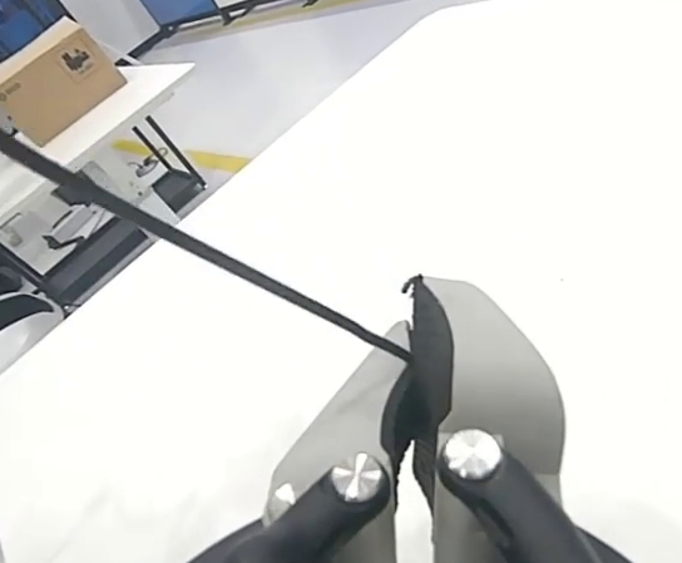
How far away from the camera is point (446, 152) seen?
0.39 m

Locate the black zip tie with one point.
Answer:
(141,222)

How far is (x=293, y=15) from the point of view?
371.3 cm

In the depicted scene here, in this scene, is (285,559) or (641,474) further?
(641,474)

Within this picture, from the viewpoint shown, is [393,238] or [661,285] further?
[393,238]

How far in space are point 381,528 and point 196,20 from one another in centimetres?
522.3

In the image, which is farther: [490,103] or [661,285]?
[490,103]

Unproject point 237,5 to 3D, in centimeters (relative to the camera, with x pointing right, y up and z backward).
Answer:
(-67.0, 198.7, -442.6)

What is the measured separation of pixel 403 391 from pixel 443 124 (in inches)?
13.88

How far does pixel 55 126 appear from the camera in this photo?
62.01 inches

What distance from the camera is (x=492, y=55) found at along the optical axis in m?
0.46

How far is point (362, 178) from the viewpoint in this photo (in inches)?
16.66

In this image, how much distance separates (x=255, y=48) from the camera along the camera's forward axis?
142.79 inches

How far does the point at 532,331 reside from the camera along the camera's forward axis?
0.783 feet

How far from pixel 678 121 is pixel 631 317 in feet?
0.45

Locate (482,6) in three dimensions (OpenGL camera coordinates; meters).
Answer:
(0.147, 0.269, -0.563)

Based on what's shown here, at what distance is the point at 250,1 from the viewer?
14.227ft

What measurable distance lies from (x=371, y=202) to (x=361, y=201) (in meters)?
0.01
